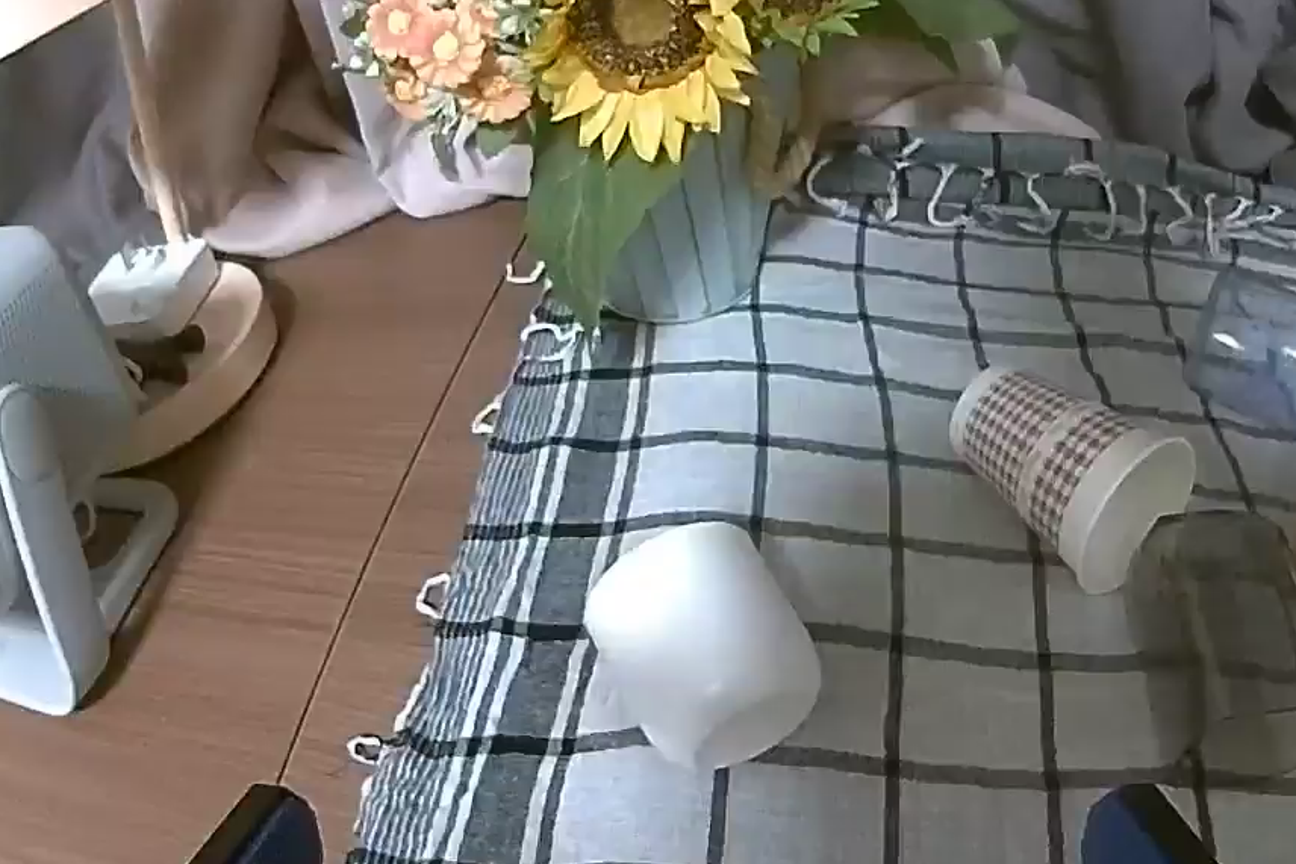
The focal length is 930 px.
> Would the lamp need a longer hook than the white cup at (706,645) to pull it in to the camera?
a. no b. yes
b
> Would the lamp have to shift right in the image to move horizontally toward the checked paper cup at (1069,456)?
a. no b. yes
b
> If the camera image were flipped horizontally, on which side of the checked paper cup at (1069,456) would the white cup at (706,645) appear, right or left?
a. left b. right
b
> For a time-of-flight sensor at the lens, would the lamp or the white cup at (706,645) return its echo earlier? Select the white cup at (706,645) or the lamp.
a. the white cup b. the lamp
a
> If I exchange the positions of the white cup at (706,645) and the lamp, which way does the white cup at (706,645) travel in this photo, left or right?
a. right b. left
b
